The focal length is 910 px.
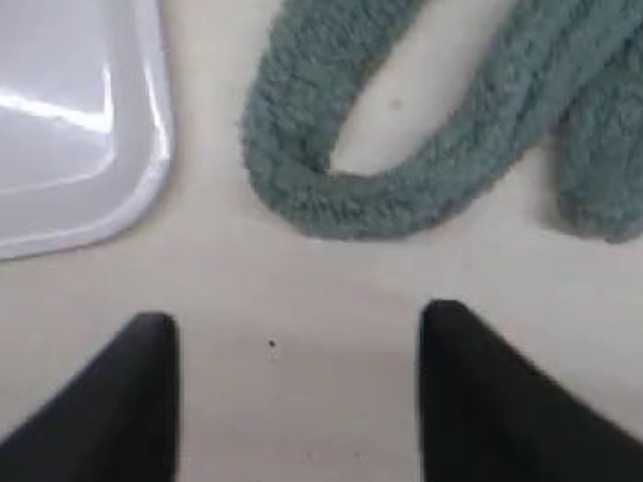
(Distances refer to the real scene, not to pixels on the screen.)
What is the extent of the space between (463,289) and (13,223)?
13.6cm

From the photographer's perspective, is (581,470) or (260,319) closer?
(581,470)

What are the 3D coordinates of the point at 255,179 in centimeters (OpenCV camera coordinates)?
(-1.9, -1.8, 25.9)

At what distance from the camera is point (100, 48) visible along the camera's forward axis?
0.270m

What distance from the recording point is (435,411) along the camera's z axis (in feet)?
0.369

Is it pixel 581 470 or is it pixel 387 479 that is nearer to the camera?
pixel 581 470

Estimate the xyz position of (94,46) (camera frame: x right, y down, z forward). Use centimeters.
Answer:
(-6.9, -5.9, 27.0)

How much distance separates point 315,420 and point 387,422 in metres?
0.021

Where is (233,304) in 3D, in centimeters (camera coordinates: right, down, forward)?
(-2.6, 1.9, 27.2)

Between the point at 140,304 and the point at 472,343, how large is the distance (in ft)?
0.595

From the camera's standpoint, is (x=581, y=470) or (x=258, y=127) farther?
(x=258, y=127)

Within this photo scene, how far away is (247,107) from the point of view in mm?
259

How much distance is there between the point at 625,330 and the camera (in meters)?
0.272

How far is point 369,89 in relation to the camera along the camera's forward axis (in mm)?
270

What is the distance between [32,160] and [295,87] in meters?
0.085

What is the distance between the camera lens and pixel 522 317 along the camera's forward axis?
0.272 meters

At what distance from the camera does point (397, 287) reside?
0.891 feet

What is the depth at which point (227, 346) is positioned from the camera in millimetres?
272

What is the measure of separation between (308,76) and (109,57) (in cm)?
6.4

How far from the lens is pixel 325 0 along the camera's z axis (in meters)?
0.256

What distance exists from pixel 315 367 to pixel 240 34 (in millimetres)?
102
